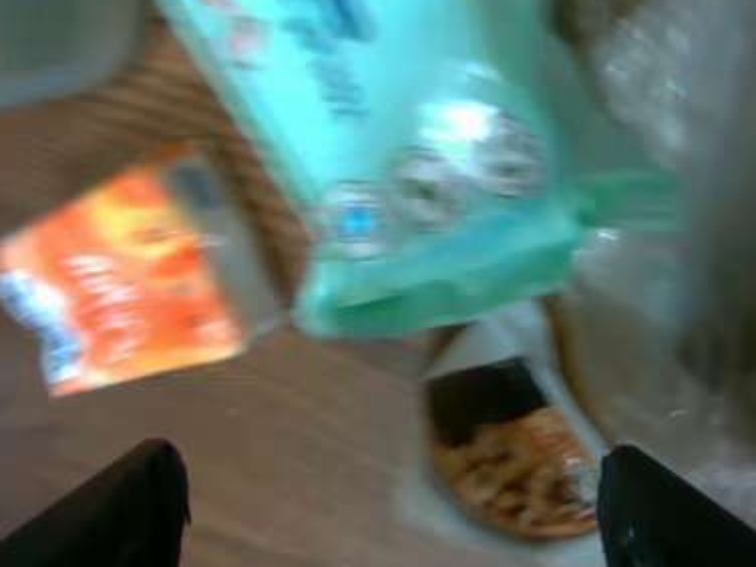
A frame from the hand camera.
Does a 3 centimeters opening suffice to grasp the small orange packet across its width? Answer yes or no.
No

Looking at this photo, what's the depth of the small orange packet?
15.6 centimeters

